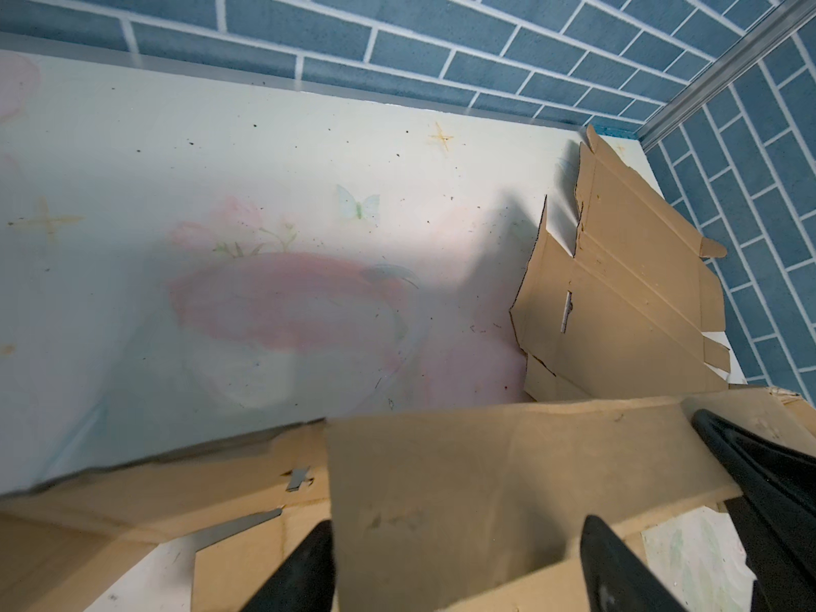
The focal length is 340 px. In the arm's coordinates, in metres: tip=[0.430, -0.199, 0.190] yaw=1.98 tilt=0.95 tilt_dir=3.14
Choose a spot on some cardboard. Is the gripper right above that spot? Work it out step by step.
Cardboard: pixel (495, 528)
Where the gripper would land: (453, 533)
Offset right in the picture ≈ 0.010 m
Offset up in the picture ≈ 0.001 m
Picture right, in the arm's axes = (cos(yaw), sin(yaw)) = (cos(1.98), sin(1.98)) = (-0.398, 0.917)
Picture up, in the arm's axes = (-sin(yaw), cos(yaw)) = (-0.917, -0.398)
Move = offset right × picture right + offset up × picture up = 0.010 × (-0.398, 0.917) + 0.001 × (-0.917, -0.398) = (-0.005, 0.009) m
New position = tip + move = (0.430, -0.199) + (-0.005, 0.009) = (0.425, -0.190) m
Distance to move = √((-0.005)² + 0.009²) = 0.010 m
Lined up (within 0.02 m)? 0.010 < 0.02, so yes
